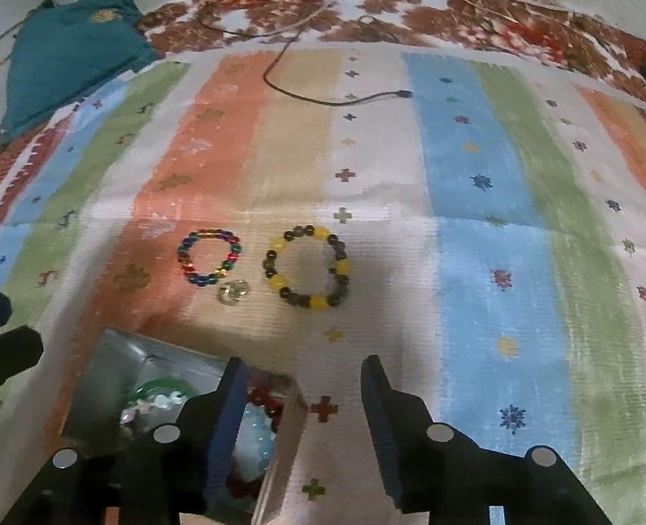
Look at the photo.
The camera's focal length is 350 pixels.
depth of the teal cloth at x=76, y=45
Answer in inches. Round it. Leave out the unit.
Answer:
22
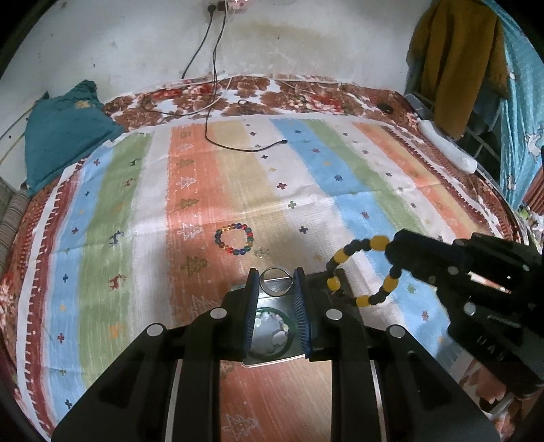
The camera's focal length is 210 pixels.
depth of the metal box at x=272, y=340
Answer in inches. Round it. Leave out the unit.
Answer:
9
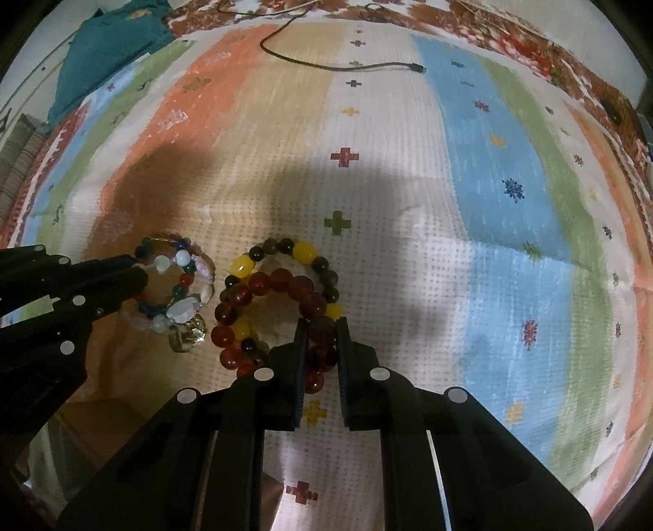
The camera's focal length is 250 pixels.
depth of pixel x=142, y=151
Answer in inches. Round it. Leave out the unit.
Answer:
7
